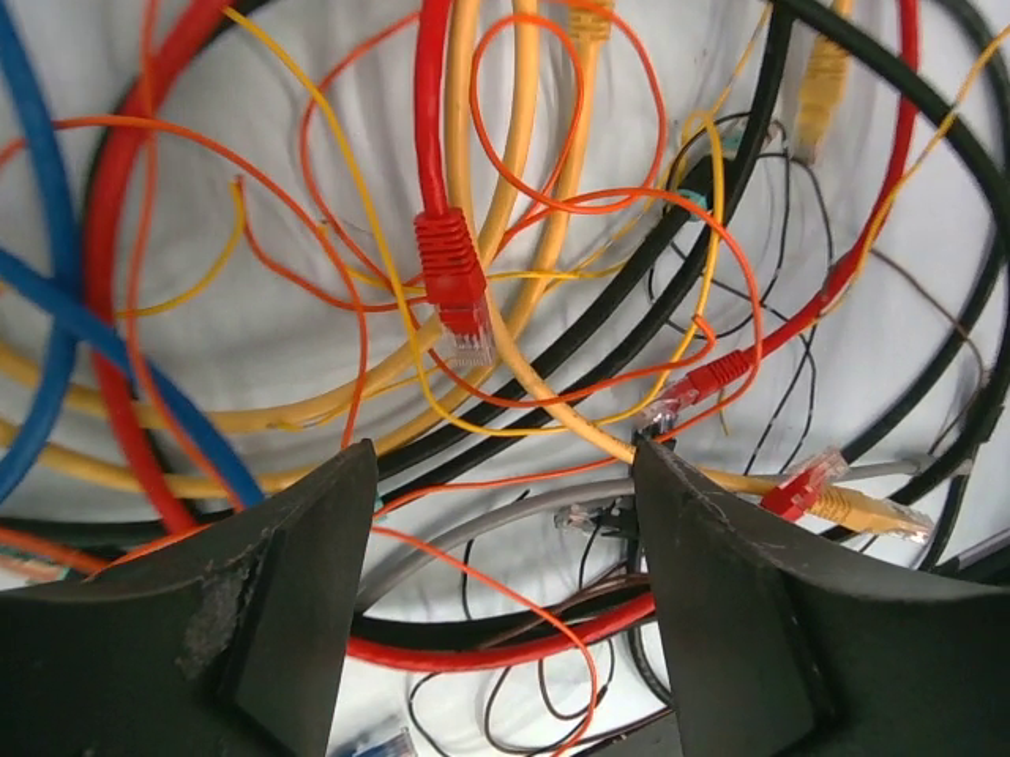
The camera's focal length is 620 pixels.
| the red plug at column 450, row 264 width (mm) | 15 |
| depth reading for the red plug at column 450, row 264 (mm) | 146 |
